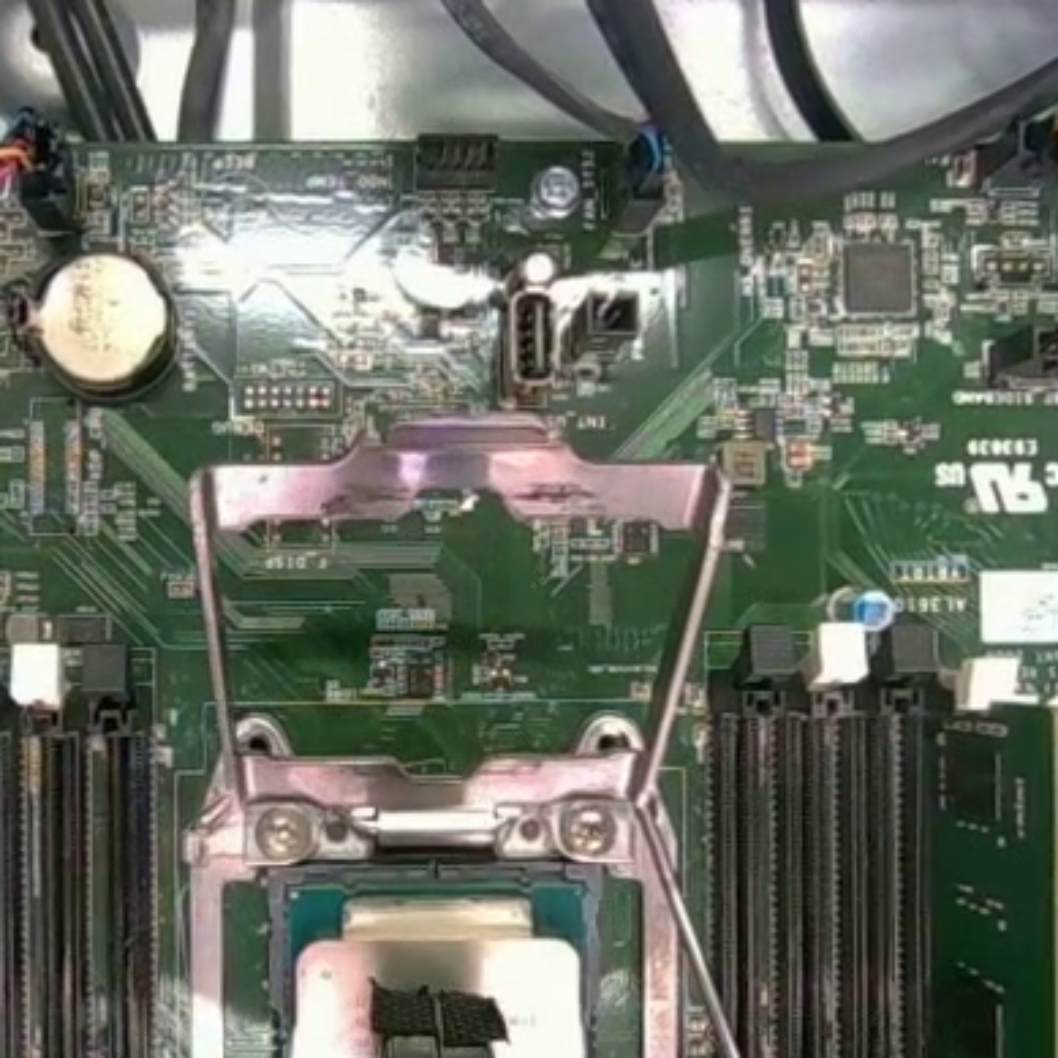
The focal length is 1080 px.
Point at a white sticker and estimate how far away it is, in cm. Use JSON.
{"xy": [1018, 599], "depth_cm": 17.2}
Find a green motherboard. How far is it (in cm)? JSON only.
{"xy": [958, 387], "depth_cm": 17.3}
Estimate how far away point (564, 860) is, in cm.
16.6
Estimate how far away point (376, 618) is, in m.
0.17
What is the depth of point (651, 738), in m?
0.17
